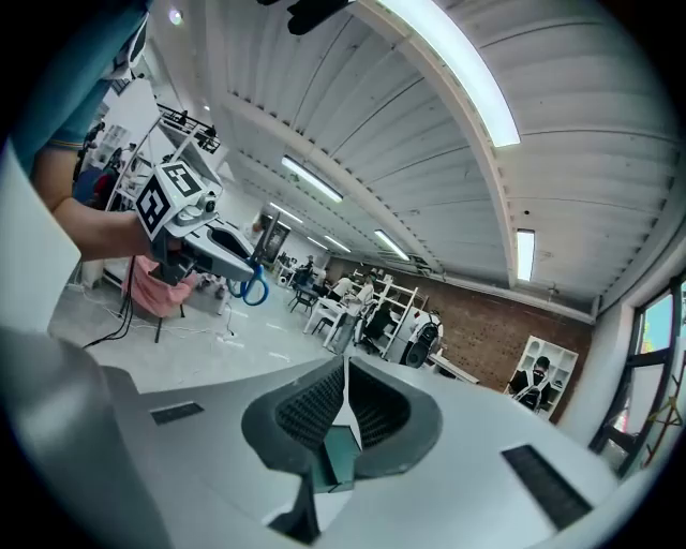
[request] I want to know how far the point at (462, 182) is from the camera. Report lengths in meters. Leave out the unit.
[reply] 1.58
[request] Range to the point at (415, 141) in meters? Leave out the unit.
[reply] 1.42
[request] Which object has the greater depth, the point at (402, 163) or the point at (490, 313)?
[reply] point at (490, 313)
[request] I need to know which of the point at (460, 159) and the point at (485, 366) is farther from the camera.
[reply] point at (485, 366)
